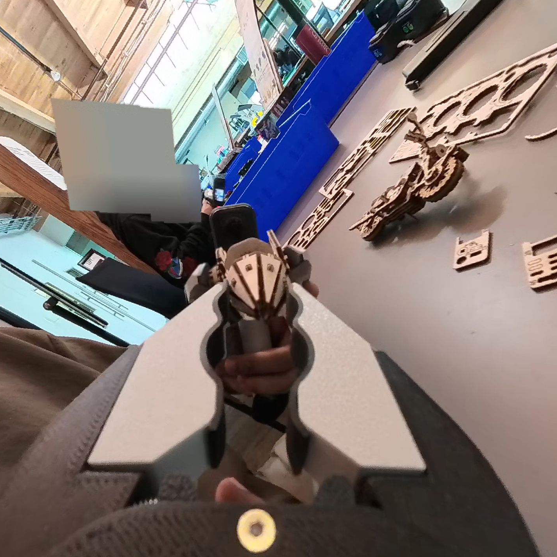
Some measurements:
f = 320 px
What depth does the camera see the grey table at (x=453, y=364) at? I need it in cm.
about 19.4 cm
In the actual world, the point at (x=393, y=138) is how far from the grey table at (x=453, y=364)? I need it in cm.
about 39.3 cm
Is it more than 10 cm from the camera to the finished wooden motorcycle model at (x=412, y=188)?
yep
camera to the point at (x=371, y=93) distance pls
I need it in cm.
about 74.9 cm
